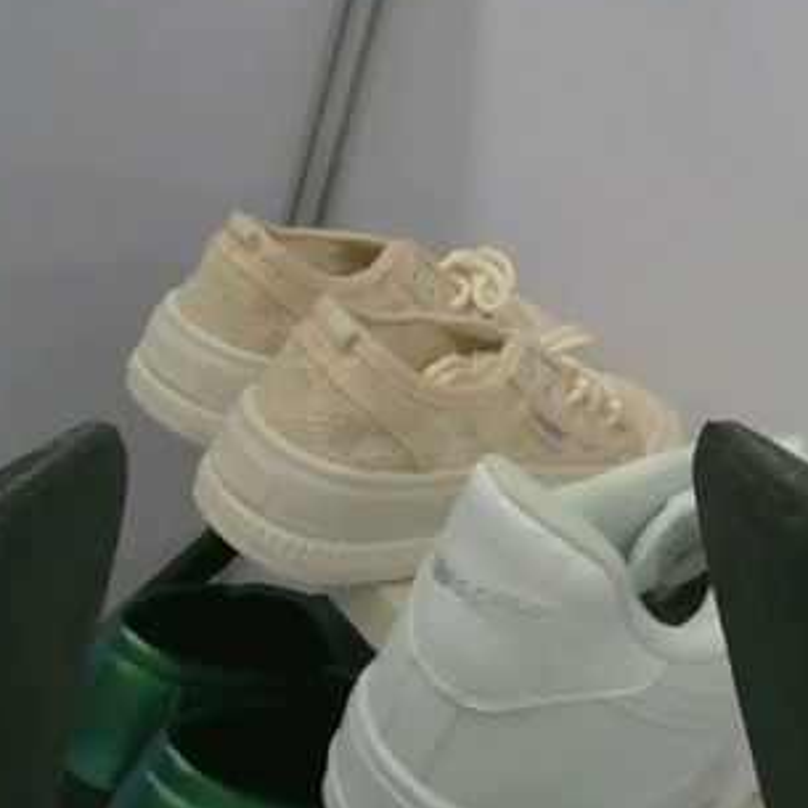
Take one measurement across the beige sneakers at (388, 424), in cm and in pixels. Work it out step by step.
Real size ≈ 14.5 cm
Opposite edges: (205, 517), (548, 344)
Size in pixels = √((548 - 205)² + (517 - 344)²) = 384 px
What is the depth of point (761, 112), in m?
0.54
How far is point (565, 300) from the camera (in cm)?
63.5
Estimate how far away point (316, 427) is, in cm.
34.9
